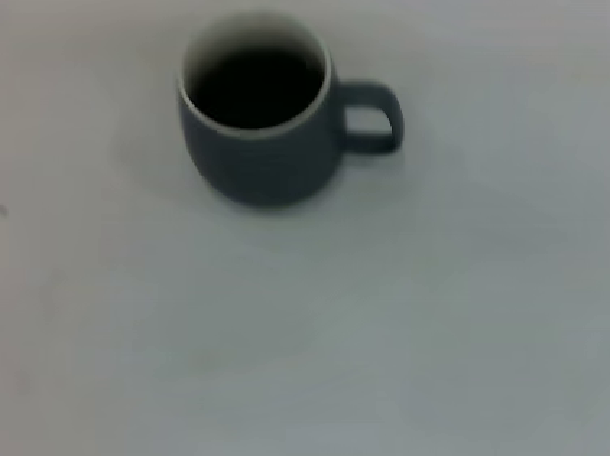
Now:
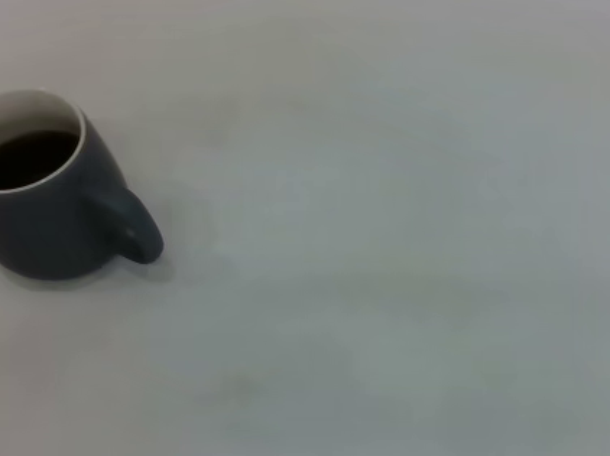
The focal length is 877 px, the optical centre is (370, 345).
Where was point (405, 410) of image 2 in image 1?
[370, 391]
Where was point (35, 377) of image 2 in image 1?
out of view
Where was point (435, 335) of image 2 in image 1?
[403, 308]
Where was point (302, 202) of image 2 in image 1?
hidden
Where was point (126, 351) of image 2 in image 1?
[80, 321]
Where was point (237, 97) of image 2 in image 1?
[192, 13]
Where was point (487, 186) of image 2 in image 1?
[464, 134]
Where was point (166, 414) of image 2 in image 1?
[125, 393]
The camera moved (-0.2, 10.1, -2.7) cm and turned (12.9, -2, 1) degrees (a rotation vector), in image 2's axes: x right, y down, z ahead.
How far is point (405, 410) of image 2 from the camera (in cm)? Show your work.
Same point in image 1: (370, 391)
Lens distortion: small
With the camera's turn undone = (370, 391) rotated by (-12.9, 2, -1) degrees = (404, 595)
Shift in y = 595 - 410 = 185 px
Pixels from centre = 595 - 345 = 250 px
Depth = (focal length * move down - pixels from centre * move ahead) / shift = (877 * 10.1 - 250 * (-2.7)) / 185 = (8857.7 - (-675)) / 185 = 9532.7 / 185 = 51.5 cm
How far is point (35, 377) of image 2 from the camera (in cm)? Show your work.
Same point in image 1: out of view, so can't triangulate
Depth by eye ~ 53.2 cm
